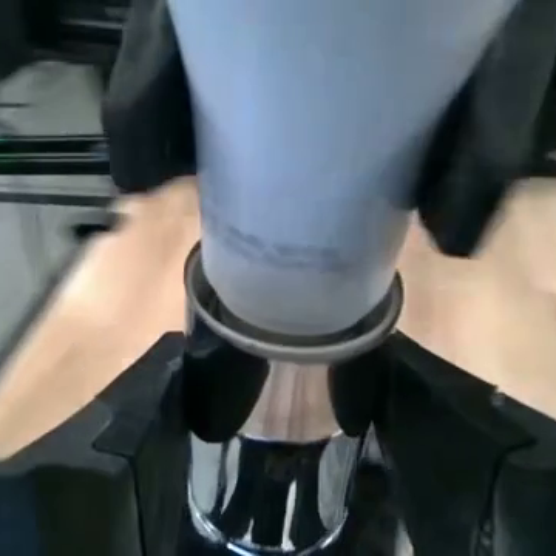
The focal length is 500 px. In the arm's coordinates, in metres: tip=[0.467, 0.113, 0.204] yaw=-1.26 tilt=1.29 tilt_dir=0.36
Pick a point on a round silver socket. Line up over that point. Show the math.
Round silver socket: at (271, 448)
Going straight down, the gripper lands: below the picture
Error right in the picture ≈ -0.002 m
Error up in the picture ≈ -0.023 m (as if seen from straight overhead; perspective puts the point's pixel above the landing spot)
Picture right, in the arm's axes = (cos(yaw), sin(yaw)) = (cos(-1.26), sin(-1.26)) = (0.306, -0.952)
Picture up, in the arm's axes = (-sin(yaw), cos(yaw)) = (0.952, 0.306)
Move = error right × picture right + error up × picture up = -0.002 × (0.306, -0.952) + (-0.023) × (0.952, 0.306) = (-0.023, -0.005) m
Target = tip + move = (0.467, 0.113) + (-0.023, -0.005) = (0.444, 0.108) m
Distance to move = √((-0.023)² + (-0.005)²) = 0.024 m
Already lined up (within 0.02 m)? 0.024 ≥ 0.02, so no
